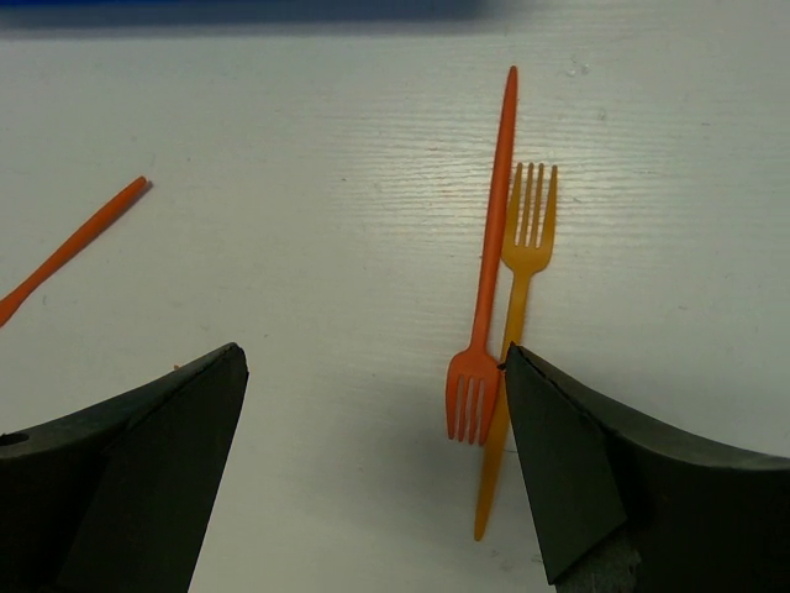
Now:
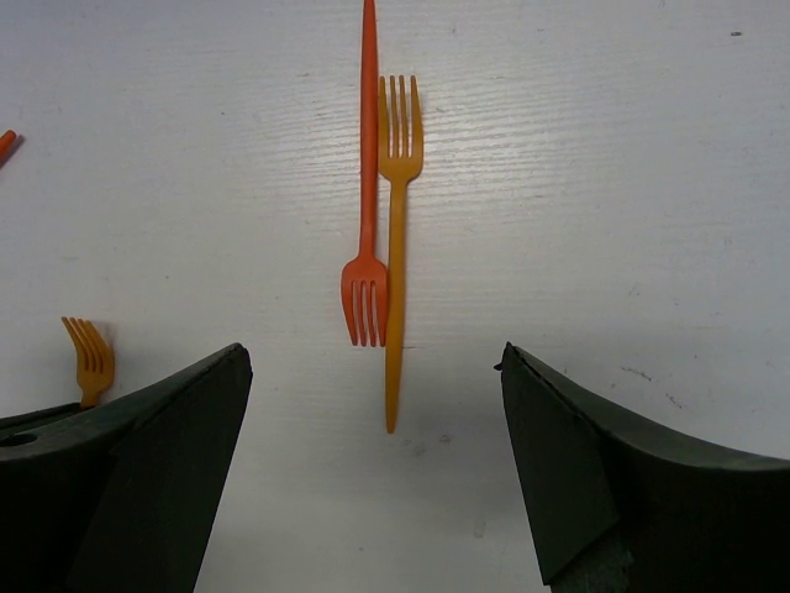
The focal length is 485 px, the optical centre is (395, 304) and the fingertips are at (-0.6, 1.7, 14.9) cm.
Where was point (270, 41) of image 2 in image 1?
[402, 112]
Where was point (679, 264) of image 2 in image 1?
out of view
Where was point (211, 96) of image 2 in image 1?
[334, 162]
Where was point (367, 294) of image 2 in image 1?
[473, 390]
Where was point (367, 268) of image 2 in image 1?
[477, 363]
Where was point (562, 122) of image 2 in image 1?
[720, 228]
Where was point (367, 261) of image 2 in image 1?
[478, 355]
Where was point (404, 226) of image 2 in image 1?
[523, 321]
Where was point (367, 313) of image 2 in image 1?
[470, 409]
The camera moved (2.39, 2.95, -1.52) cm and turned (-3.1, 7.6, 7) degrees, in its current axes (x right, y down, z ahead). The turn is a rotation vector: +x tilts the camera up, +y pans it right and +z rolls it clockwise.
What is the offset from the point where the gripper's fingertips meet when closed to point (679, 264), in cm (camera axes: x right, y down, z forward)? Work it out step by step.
Match in image 1: out of view, so can't triangulate
Depth by eye ≈ 23.0 cm
Right of the camera = (x − centre x) × depth / focal length = (679 − 395) × 23.0 / 485 = 13.5 cm
Down from the camera = (y − centre y) × depth / focal length = (264 − 304) × 23.0 / 485 = -1.9 cm
From the fingertips = (right, down, depth) − fingertips = (13.5, -1.9, 23.0) − (-0.6, 1.7, 14.9) = (14.1, -3.6, 8.1) cm
Would closing now pinch that exact spot? no
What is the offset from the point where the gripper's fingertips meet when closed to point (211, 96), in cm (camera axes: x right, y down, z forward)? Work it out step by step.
Match in image 1: (334, 162)
Lens distortion: small
Without the rotation = (334, 162) rotated by (3.1, -7.6, -7) degrees = (246, 141)
Shift in y = 141 − 96 = 45 px
Pixels from centre = 141 − 304 = -163 px
Depth = (focal length × move down − pixels from centre × move ahead) / shift = (485 × 2.95 − (-163) × (-1.52)) / 45 = (1430.75 − 247.76) / 45 = 1182.99 / 45 = 26.3 cm
Right of the camera = (x − centre x) × depth / focal length = (211 − 395) × 26.3 / 485 = -10.0 cm
Down from the camera = (y − centre y) × depth / focal length = (96 − 304) × 26.3 / 485 = -11.3 cm
From the fingertips = (right, down, depth) − fingertips = (-10.0, -11.3, 26.3) − (-0.6, 1.7, 14.9) = (-9.4, -13.0, 11.4) cm
Would closing now pinch that exact spot? no
